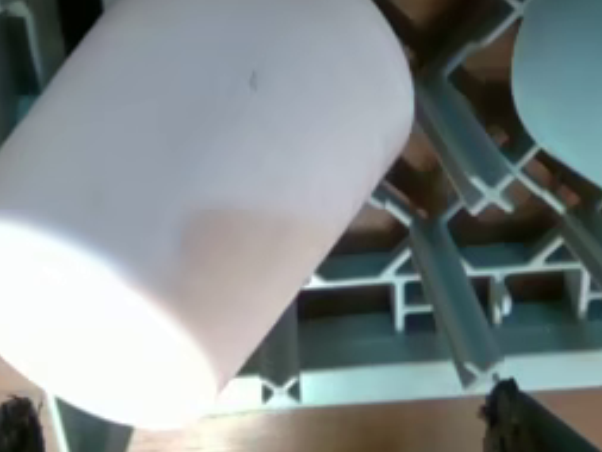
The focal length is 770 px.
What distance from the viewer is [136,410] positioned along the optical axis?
0.142 metres

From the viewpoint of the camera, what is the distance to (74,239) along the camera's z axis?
0.399ft

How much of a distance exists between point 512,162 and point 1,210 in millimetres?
179

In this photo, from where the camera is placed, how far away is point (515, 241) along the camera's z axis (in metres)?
0.293

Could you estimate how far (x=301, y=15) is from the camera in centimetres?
14.4

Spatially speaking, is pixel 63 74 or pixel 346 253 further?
pixel 346 253

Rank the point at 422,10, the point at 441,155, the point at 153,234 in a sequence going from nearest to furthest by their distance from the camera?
the point at 153,234 < the point at 441,155 < the point at 422,10

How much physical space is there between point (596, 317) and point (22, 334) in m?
0.226

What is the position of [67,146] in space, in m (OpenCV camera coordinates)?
(-0.040, -0.014, 0.129)

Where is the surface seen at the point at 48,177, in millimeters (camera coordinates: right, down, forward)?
(-42, -8, 126)

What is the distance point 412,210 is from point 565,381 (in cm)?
8.6

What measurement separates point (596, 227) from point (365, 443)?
5.58 inches

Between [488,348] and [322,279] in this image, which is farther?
[322,279]

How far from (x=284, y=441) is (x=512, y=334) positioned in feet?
0.364

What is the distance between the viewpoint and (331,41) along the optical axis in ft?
0.479

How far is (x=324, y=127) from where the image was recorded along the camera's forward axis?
0.144 metres

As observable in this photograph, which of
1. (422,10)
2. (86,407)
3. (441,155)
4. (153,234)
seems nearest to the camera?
(153,234)

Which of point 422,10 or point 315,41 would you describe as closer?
point 315,41

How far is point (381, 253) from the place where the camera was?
0.288 meters

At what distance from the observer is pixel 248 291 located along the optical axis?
13.6 cm

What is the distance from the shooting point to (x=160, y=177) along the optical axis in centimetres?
12.8

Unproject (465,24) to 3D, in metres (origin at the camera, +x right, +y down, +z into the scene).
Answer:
(0.053, -0.066, 0.253)

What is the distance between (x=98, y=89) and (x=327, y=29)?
0.045 meters
